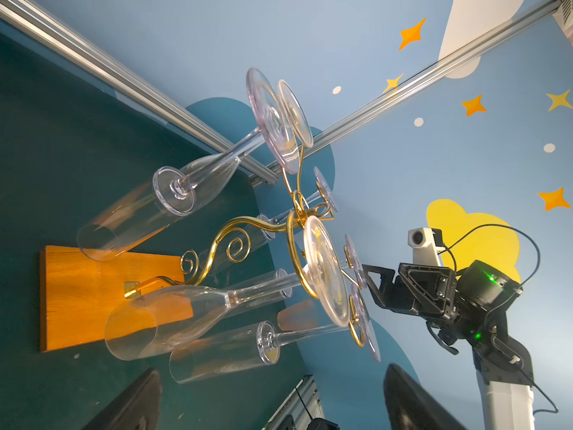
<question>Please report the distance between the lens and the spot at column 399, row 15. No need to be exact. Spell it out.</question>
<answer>Fifty-five centimetres.</answer>
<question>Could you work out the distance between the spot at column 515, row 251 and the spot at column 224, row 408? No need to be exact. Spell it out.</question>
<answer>Seventy-eight centimetres.</answer>
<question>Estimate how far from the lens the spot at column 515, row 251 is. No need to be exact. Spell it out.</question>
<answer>Sixty-four centimetres.</answer>
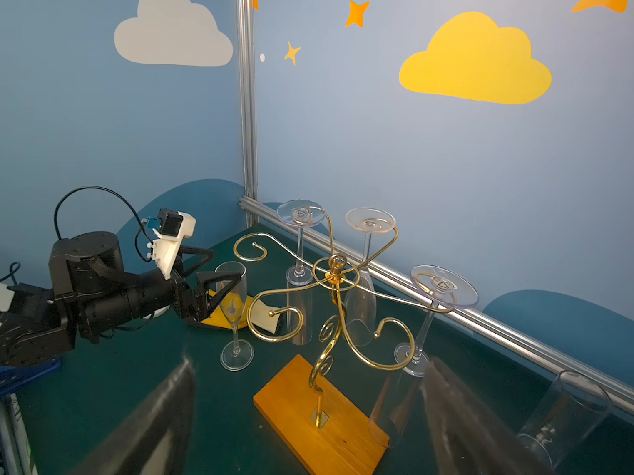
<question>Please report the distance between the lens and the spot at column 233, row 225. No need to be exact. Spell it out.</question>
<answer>One hundred two centimetres.</answer>
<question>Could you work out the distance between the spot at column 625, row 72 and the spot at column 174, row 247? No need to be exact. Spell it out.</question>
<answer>Sixty-seven centimetres.</answer>
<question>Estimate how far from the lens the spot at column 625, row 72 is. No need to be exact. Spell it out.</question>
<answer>Forty centimetres.</answer>
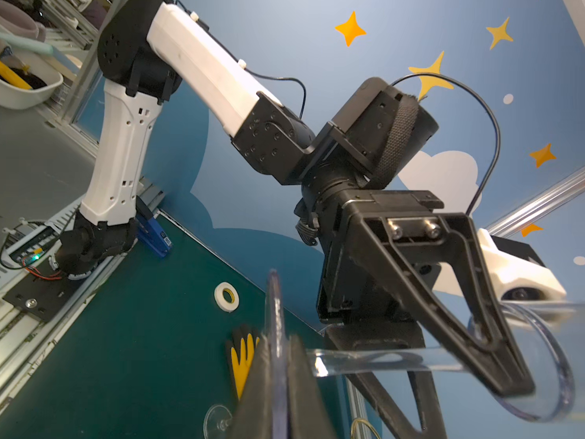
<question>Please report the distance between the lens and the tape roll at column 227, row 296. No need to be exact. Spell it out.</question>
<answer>Seventy-four centimetres.</answer>
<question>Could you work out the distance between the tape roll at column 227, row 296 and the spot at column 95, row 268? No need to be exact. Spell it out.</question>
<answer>Thirty-three centimetres.</answer>
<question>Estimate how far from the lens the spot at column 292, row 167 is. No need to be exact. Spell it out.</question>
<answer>Twenty-five centimetres.</answer>
